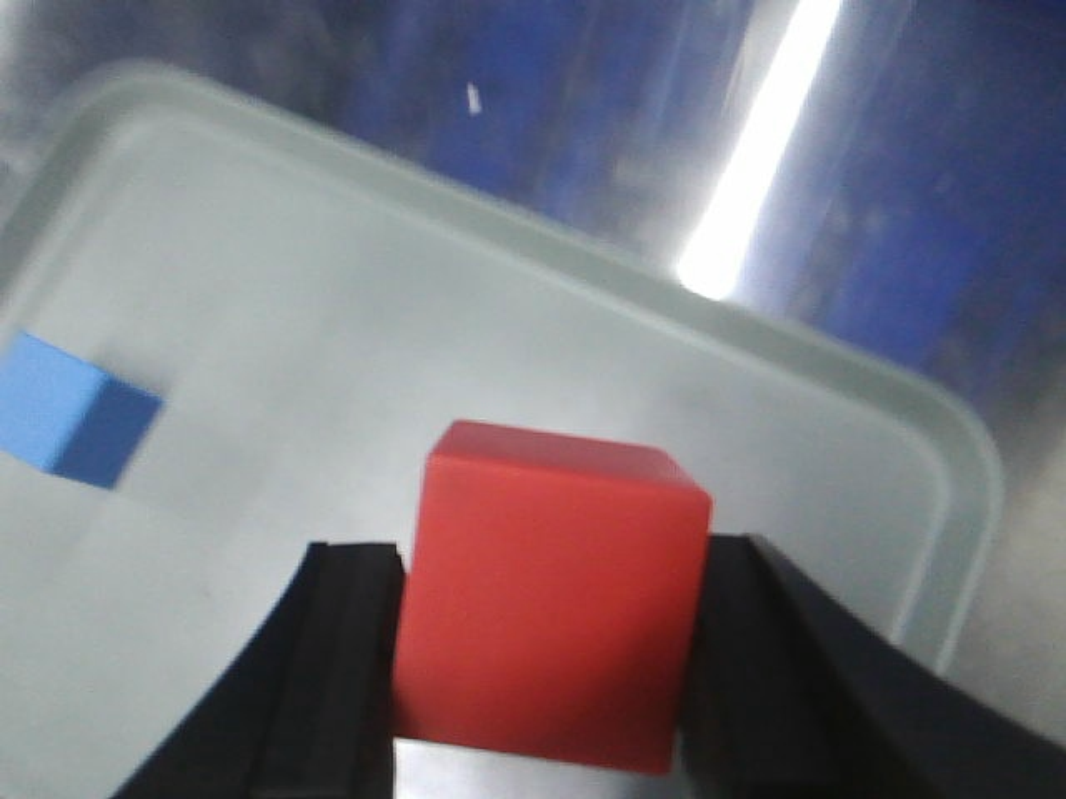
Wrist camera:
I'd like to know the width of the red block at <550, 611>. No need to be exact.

32 mm

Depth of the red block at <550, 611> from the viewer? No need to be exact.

94 mm

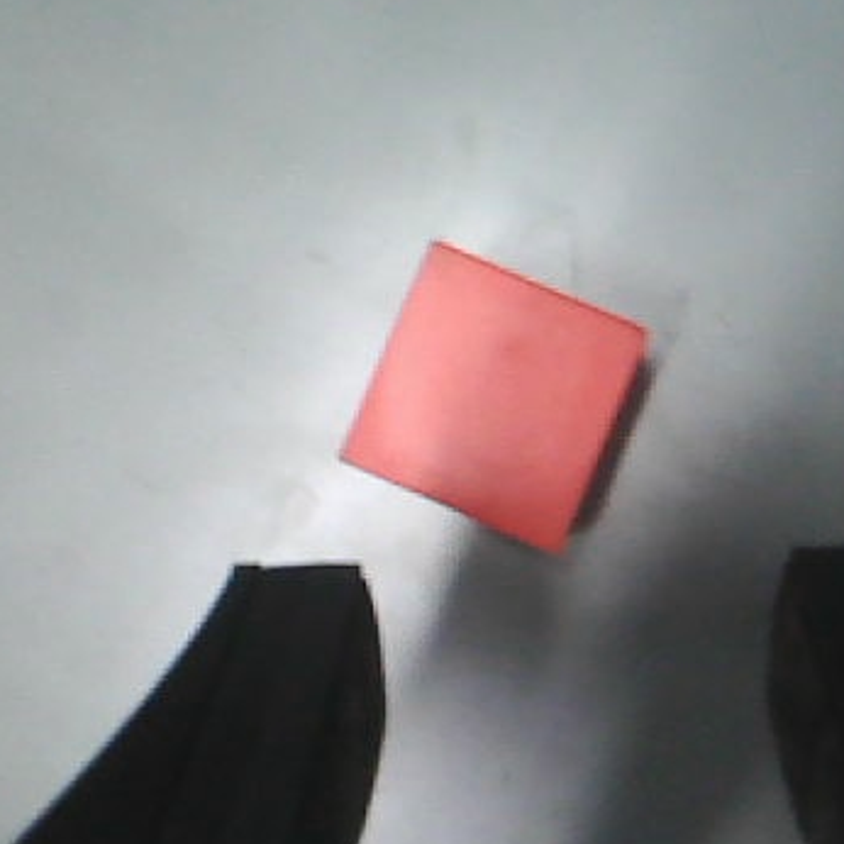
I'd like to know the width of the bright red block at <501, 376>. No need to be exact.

34 mm

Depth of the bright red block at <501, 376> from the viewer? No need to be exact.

174 mm

